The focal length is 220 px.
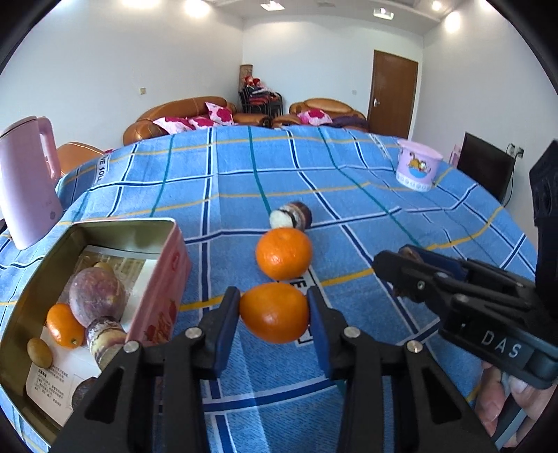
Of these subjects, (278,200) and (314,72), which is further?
(314,72)

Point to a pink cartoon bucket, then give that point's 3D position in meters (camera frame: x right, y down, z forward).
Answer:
[417, 169], at (0.278, -0.133, 0.327)

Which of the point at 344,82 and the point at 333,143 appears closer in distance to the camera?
the point at 333,143

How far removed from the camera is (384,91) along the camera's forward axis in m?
2.87

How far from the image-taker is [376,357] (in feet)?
0.20

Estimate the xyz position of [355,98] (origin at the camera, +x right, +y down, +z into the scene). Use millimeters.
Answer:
(1543, -2623, 3140)

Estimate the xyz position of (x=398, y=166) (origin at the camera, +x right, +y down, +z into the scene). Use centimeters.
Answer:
(26.1, -15.0, 37.0)

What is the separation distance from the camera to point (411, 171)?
1.112ft

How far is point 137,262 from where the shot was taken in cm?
18.2

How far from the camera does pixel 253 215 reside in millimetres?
247

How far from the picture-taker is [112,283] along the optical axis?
121 mm

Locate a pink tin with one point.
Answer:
(159,279)

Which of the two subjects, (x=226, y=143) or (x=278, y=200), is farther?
(x=226, y=143)

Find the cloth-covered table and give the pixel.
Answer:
[349,181]

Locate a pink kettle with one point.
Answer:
[28,181]

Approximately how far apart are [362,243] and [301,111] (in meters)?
3.74

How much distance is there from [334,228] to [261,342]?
154mm

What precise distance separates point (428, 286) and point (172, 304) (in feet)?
0.54

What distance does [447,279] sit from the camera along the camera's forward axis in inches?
3.02

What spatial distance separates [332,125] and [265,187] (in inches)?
128.12

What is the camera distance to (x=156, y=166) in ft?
1.06
